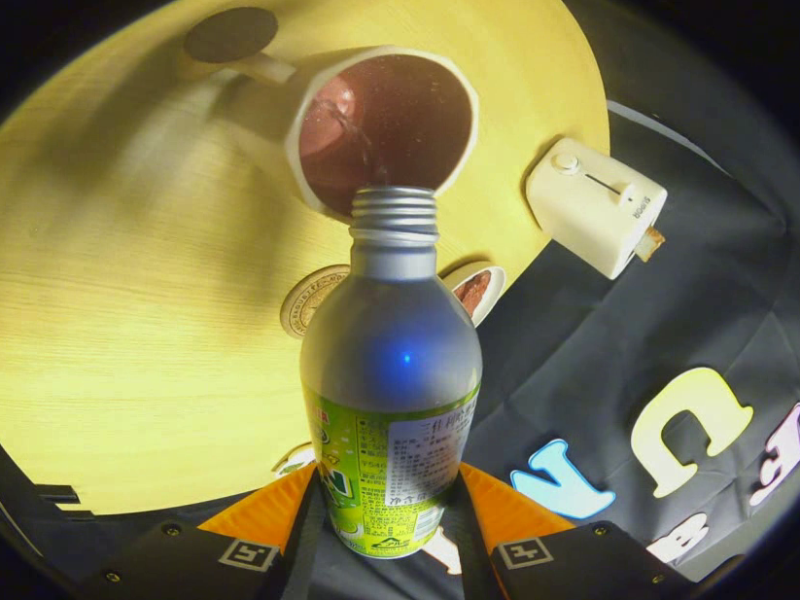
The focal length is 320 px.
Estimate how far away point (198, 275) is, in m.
0.22
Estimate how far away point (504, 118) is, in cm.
24.8
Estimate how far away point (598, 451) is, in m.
0.56
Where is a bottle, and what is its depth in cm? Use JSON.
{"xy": [390, 346], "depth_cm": 8.2}
